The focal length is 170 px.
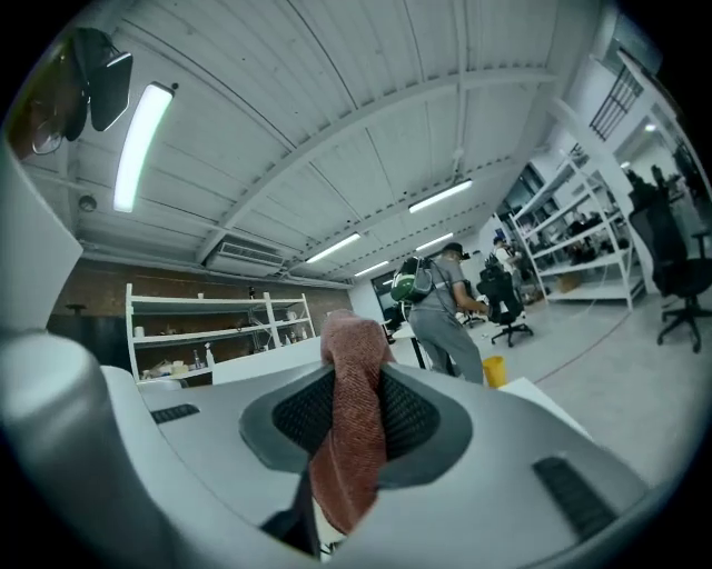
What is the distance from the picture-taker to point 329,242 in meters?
3.662

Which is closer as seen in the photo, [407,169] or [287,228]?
[407,169]

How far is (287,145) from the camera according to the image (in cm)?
139.7

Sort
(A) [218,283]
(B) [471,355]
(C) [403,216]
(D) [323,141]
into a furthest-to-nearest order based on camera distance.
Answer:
1. (C) [403,216]
2. (A) [218,283]
3. (D) [323,141]
4. (B) [471,355]

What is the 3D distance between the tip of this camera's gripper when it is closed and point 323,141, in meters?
1.895

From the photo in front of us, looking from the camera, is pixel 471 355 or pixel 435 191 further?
pixel 435 191

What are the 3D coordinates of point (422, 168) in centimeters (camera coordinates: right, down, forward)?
(104.2, -178.9, 229.3)

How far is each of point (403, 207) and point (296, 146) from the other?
7.331ft

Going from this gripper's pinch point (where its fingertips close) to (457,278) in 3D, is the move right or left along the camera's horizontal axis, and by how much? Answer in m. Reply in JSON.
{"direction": "right", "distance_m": 0.807}

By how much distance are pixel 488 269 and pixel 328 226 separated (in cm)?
284.9

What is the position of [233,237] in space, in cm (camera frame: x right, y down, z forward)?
(-209.1, -72.7, 241.8)

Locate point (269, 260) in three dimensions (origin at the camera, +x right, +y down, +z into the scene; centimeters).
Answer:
(-175.6, -39.6, 315.3)

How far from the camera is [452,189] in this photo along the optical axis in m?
2.342

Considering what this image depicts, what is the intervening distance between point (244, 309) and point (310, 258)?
1.644 meters

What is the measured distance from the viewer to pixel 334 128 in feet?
4.273

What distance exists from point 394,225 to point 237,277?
3.696m

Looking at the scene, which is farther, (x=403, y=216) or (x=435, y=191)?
(x=403, y=216)

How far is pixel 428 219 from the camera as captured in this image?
403.8cm

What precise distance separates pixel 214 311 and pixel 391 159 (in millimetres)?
3647

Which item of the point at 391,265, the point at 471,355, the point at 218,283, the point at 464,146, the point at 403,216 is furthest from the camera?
the point at 391,265

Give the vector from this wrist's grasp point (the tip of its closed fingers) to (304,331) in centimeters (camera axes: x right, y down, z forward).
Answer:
(-116.0, 109.4, 344.0)

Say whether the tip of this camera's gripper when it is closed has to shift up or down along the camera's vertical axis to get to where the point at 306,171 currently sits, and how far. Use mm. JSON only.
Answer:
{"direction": "up", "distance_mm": 1417}

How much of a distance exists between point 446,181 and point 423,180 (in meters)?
0.591

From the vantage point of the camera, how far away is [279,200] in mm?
2156

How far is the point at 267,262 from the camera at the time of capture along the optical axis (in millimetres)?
3094

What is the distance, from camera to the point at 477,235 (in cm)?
487.7

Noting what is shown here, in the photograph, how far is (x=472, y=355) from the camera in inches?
41.93
